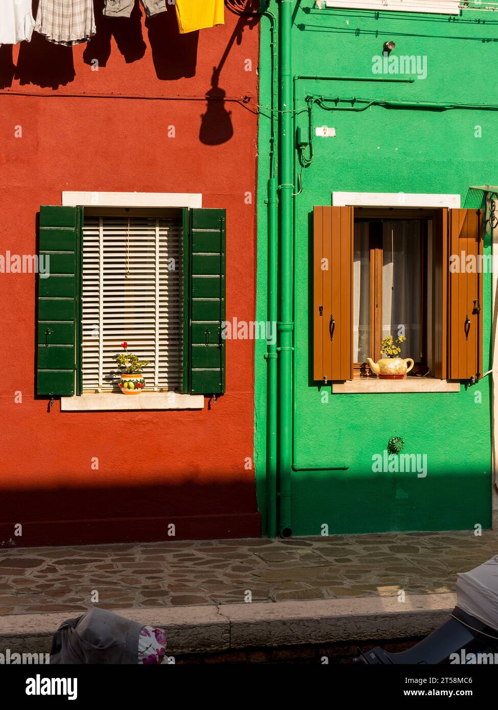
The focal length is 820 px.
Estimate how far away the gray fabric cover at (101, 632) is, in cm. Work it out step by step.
Edge pixels: (53, 636), (139, 637)
True size ≈ 32.3 cm
Apparent size = √((139 − 53)² + (637 − 636)²) = 86 px
Distance = focal length × true size / apparent size = 820 × 32.3 / 86 = 308.0 cm
